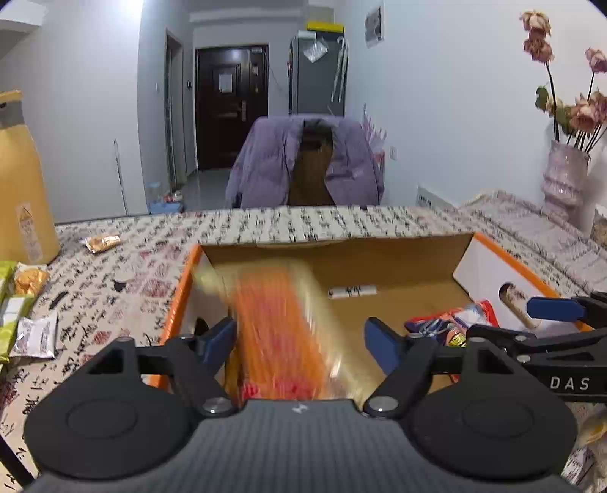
The camera sees point x=250, y=49 at a depth of 11.8 feet.
The camera sees point x=192, y=148 at a depth of 13.4 feet.
The camera sees point x=122, y=128 at a depth of 6.6 feet.
The camera sees point x=87, y=109 at a depth of 6.0 feet.
The camera sees point x=191, y=100 at a depth of 12.3 feet.
The camera sees point x=435, y=107 at a depth of 4.0 feet.
Going straight from point x=87, y=109 to point x=192, y=148 covers 7.6 feet.
